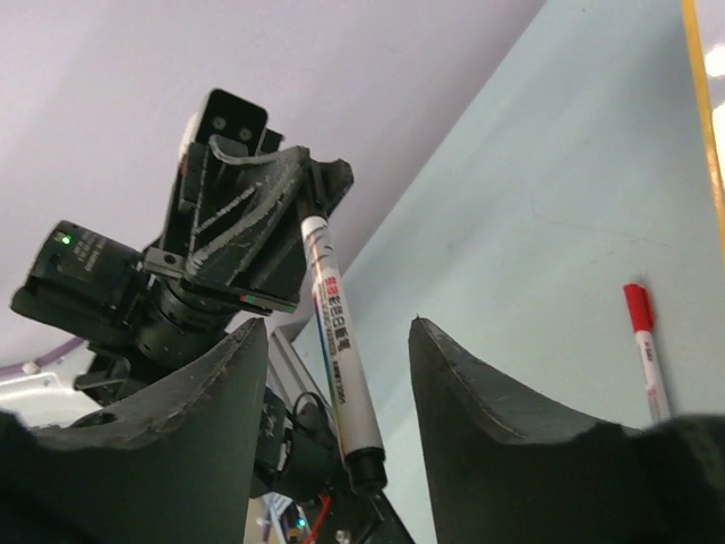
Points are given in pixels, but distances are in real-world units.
distance from the spot at pixel [488, 186] to the spot at pixel [478, 274] is roughly 0.128 meters
The camera sees the spot at pixel [394, 287] at a depth of 0.613 meters.
The distance between the lens and the spot at pixel [655, 56] is 0.503 meters.
